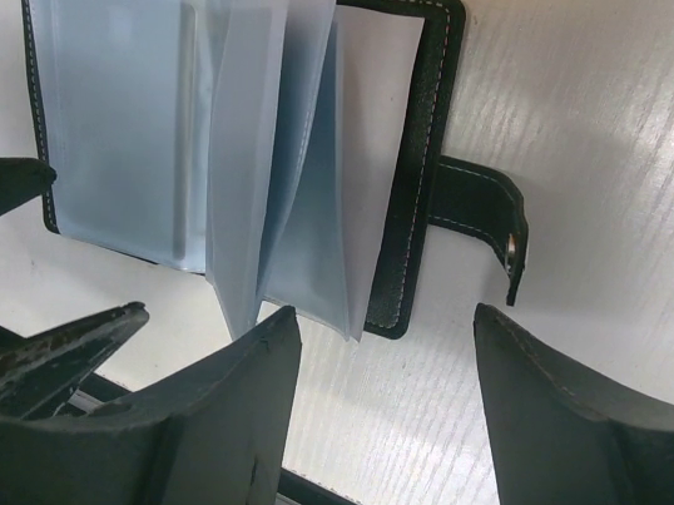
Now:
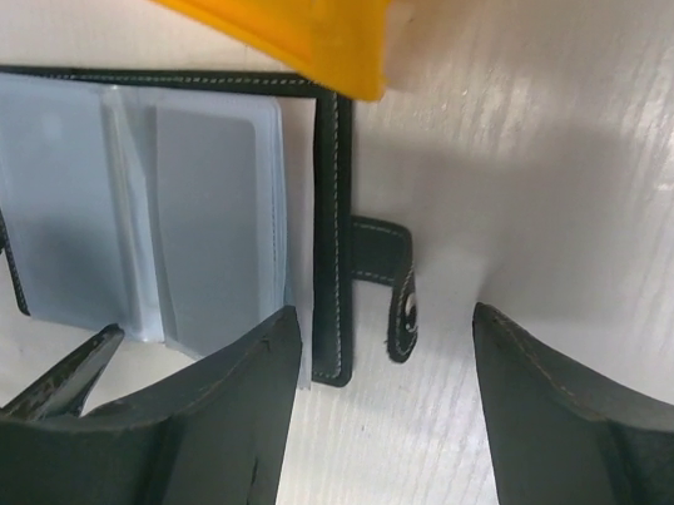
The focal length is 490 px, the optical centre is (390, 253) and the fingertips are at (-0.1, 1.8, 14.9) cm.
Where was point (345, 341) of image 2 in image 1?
[408, 290]
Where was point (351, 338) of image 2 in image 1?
[414, 288]
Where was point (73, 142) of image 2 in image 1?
[142, 43]
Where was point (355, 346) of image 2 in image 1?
[416, 297]
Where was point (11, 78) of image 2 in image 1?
out of view
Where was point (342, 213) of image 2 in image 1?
[432, 151]
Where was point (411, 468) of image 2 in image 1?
[451, 411]
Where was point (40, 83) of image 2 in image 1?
out of view
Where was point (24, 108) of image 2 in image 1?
out of view
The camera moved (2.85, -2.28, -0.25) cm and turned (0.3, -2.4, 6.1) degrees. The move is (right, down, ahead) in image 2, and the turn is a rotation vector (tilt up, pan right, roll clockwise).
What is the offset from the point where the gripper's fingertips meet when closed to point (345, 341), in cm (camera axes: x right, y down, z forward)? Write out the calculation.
Same point in image 1: (408, 290)
Lens distortion: small
Without the rotation = (408, 290) rotated by (-0.3, 2.4, -6.1) degrees = (433, 289)
Shift in x = 433 - 345 = 88 px
Pixels from centre = 433 - 390 = 43 px
Depth = (focal length * move right - pixels from centre * move ahead) / shift = (490 * 2.85 - 43 * (-0.25)) / 88 = (1396.5 - (-10.75)) / 88 = 1407.25 / 88 = 16.0 cm
Right of the camera = (x - centre x) * depth / focal length = (345 - 390) * 16.0 / 490 = -1.5 cm
Down from the camera = (y - centre y) * depth / focal length = (341 - 253) * 16.0 / 490 = 2.9 cm
From the fingertips = (right, down, depth) - fingertips = (-1.5, 2.9, 16.0) - (-0.1, 1.8, 14.9) = (-1.4, 1.1, 1.1) cm
Between the fingers? maybe
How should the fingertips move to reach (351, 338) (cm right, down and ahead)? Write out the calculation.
Same point in image 1: (414, 288)
Lens distortion: small
Without the rotation = (414, 288) rotated by (-0.3, 2.4, -6.1) degrees = (438, 287)
Shift in x = 438 - 351 = 87 px
Pixels from centre = 438 - 390 = 48 px
Depth = (focal length * move right - pixels from centre * move ahead) / shift = (490 * 2.85 - 48 * (-0.25)) / 87 = (1396.5 - (-12)) / 87 = 1408.5 / 87 = 16.2 cm
Right of the camera = (x - centre x) * depth / focal length = (351 - 390) * 16.2 / 490 = -1.3 cm
Down from the camera = (y - centre y) * depth / focal length = (338 - 253) * 16.2 / 490 = 2.8 cm
From the fingertips = (right, down, depth) - fingertips = (-1.3, 2.8, 16.2) - (-0.1, 1.8, 14.9) = (-1.2, 1.0, 1.3) cm
Between the fingers? maybe
